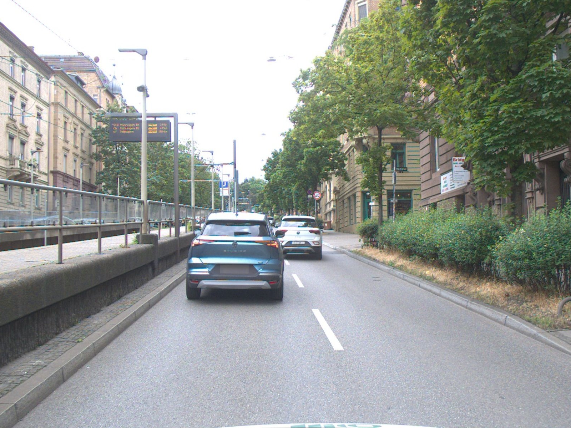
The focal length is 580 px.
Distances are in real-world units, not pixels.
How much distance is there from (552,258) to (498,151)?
8.74 feet

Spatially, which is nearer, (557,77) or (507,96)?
(557,77)

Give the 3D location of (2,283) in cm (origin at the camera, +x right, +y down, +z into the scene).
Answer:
(-251, 59, 521)

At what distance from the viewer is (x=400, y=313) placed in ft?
30.6

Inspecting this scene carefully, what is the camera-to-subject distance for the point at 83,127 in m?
70.5

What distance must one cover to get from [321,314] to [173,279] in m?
4.51

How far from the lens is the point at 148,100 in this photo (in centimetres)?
1300

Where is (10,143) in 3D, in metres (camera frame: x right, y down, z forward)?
(-23.54, -5.74, 50.29)

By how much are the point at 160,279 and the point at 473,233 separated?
21.7 feet

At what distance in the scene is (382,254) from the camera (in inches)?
790

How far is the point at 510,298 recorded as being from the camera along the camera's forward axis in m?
9.59

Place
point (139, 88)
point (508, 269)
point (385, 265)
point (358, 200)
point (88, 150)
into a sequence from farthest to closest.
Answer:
point (88, 150)
point (358, 200)
point (385, 265)
point (139, 88)
point (508, 269)

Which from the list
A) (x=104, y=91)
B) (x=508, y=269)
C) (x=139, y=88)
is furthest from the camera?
(x=104, y=91)

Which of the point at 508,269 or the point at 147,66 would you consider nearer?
the point at 508,269

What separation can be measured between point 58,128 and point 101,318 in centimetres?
5901

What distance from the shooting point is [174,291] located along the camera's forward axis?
11.7 meters

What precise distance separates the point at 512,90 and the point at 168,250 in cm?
855

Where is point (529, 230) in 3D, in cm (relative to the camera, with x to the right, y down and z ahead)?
(377, 24, 878)

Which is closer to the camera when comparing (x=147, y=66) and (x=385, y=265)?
(x=147, y=66)

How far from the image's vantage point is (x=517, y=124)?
9218 mm

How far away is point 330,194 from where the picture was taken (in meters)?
61.6

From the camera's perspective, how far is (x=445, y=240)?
11948 mm

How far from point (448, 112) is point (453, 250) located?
9.23 ft
